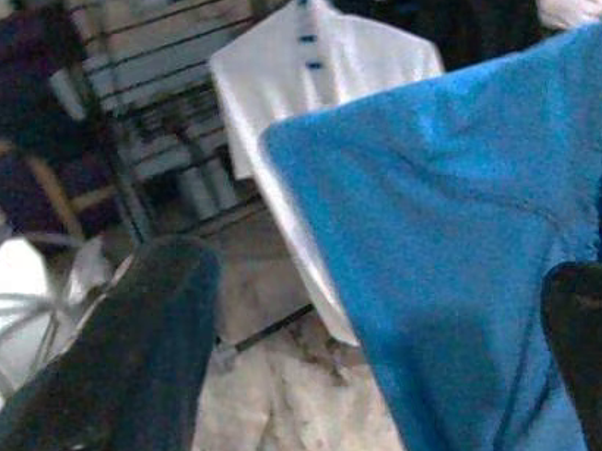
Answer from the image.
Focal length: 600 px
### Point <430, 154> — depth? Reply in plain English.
Point <430, 154> is at a depth of 20.7 cm.

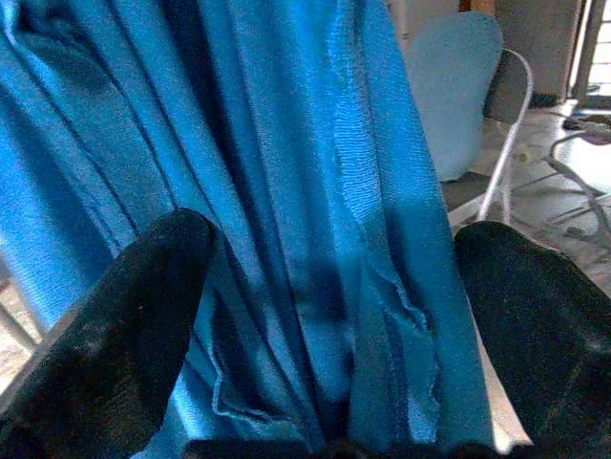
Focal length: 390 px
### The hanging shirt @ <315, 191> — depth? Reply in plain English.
The hanging shirt @ <315, 191> is at a depth of 10.5 cm.

